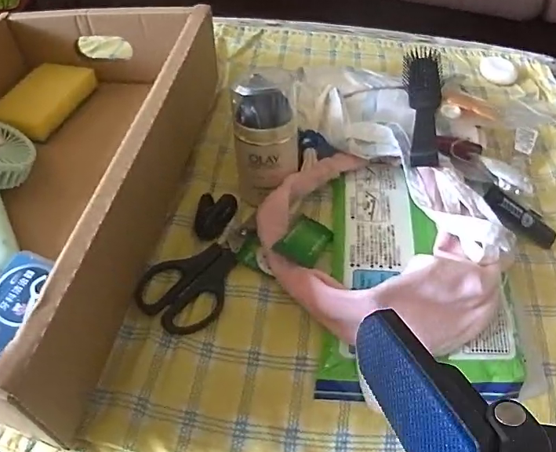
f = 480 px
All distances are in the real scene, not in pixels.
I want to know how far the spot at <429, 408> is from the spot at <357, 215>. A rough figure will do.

It comes to 27 centimeters.

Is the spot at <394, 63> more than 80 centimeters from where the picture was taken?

No

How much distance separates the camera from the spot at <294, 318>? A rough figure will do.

Around 31 centimeters.

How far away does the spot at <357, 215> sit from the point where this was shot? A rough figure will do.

The depth is 35 centimeters.

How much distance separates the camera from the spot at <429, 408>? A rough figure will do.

The spot at <429, 408> sits about 9 centimeters away.

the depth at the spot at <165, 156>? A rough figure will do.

32 centimeters.

